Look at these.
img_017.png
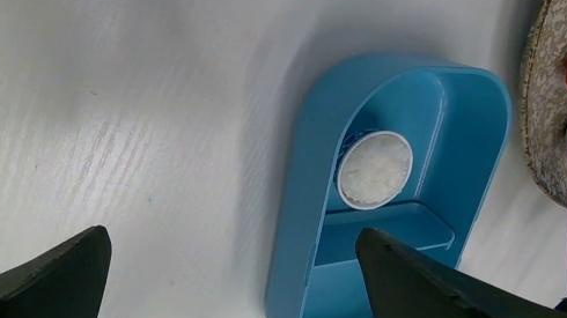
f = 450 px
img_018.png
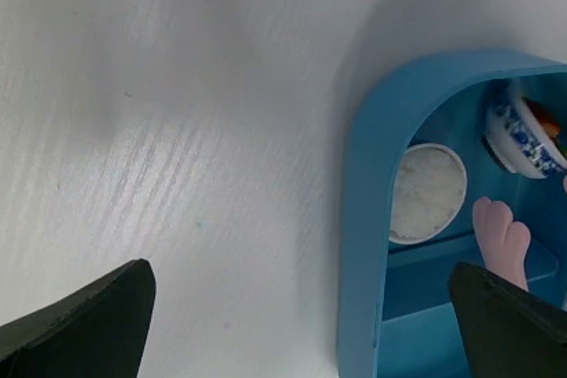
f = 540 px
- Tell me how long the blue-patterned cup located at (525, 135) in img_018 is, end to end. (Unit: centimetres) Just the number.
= 3.6
